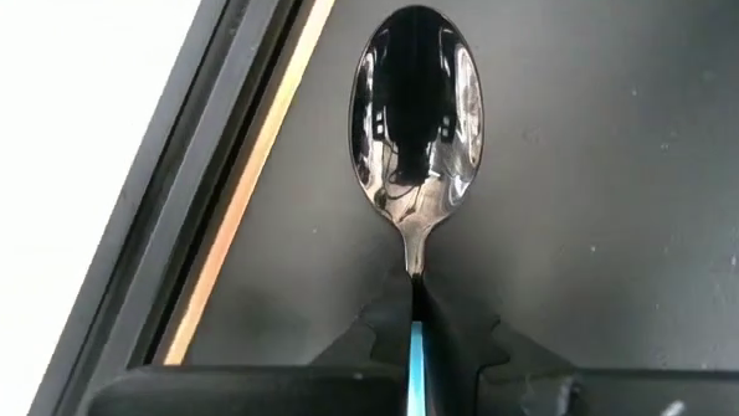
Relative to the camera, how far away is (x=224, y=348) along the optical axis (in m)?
0.108

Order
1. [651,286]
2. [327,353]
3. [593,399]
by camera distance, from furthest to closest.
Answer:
[651,286] > [327,353] > [593,399]

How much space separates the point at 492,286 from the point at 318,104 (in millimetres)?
66

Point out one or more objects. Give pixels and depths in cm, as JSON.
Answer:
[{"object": "glossy oval-bowled spoon", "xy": [419, 111], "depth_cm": 10.1}]

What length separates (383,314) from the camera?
7.5 cm

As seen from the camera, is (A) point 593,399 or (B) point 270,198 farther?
(B) point 270,198

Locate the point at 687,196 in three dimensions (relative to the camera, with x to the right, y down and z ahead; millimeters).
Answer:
(80, -3, 99)

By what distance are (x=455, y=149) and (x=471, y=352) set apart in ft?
0.174

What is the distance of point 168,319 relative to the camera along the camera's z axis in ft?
0.356

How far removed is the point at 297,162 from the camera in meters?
0.108

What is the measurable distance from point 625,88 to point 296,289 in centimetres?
9.9

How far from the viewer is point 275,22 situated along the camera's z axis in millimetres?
106

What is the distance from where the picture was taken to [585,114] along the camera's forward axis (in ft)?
0.334

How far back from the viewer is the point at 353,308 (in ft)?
0.344

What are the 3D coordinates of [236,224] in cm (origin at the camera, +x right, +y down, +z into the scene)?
(-3.6, 0.4, 10.9)

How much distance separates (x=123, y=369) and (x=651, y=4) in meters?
0.166

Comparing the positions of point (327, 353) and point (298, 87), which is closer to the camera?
point (327, 353)

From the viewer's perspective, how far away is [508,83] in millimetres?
104
